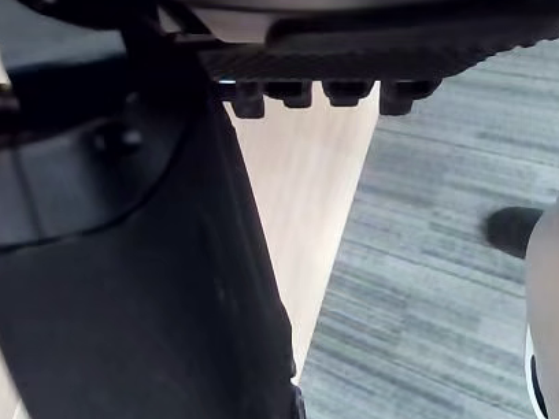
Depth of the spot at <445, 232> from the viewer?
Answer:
I'd say 0.591m.
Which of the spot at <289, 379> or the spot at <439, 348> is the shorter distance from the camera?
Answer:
Should be the spot at <289, 379>.
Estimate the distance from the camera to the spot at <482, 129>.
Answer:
About 0.587m.
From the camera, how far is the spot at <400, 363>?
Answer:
Looks like 0.593m.
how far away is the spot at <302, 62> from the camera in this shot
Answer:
That's 0.067m.
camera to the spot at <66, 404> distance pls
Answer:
It's 0.049m away.
